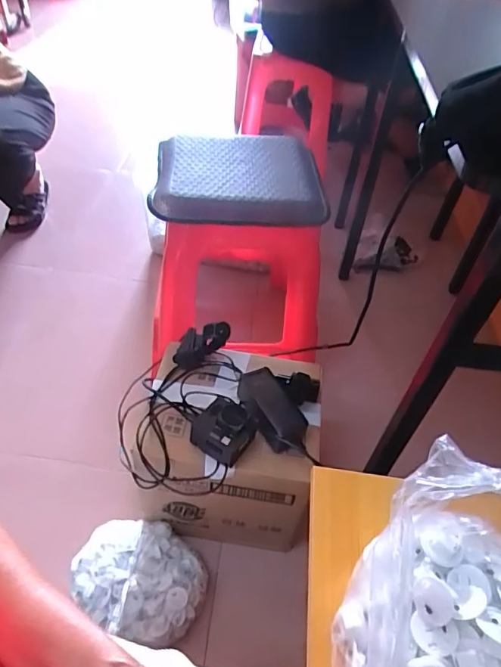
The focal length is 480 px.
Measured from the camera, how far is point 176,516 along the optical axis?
2.805ft

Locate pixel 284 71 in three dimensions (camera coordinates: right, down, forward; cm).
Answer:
(12.1, -91.8, 167.1)

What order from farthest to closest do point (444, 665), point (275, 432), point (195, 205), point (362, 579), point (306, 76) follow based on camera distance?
point (306, 76) > point (195, 205) > point (275, 432) > point (362, 579) > point (444, 665)

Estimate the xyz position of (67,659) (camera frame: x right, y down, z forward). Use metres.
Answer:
(-0.104, 0.186, 0.272)

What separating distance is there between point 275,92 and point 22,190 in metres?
1.02

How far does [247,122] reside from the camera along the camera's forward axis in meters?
2.22

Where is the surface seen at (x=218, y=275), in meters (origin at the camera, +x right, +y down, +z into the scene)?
(-0.107, -0.193, 1.587)

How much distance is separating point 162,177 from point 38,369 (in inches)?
33.23

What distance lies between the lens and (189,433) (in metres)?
0.75

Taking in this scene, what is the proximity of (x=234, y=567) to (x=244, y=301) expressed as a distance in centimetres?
86.6

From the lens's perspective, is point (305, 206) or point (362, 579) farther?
point (305, 206)

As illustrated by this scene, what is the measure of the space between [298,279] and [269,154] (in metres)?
0.27

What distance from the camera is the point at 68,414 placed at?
1440 mm

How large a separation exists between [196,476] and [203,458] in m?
0.03

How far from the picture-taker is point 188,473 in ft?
2.28

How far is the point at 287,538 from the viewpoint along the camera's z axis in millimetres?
897

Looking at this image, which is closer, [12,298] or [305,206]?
[305,206]

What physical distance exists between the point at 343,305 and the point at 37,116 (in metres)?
1.10

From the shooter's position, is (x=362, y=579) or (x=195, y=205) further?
(x=195, y=205)

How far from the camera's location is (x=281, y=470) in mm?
712

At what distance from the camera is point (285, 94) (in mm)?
1812

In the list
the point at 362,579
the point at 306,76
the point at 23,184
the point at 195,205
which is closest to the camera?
the point at 362,579

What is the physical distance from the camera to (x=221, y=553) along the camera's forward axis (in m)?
0.93
